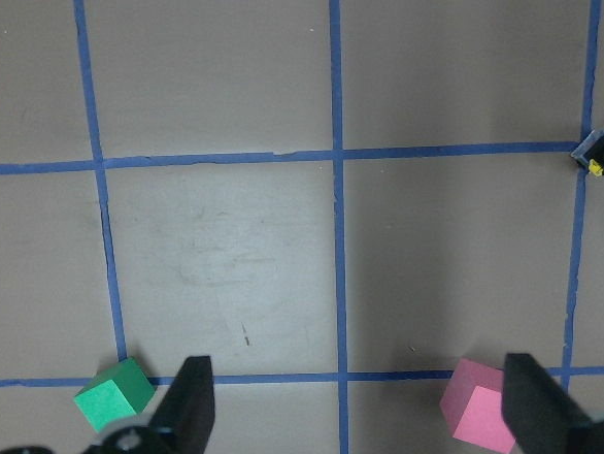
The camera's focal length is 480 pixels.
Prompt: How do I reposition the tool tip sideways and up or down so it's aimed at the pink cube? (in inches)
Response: 4.9 in to the right, 6.8 in down

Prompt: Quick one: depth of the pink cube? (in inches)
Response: 18.2 in

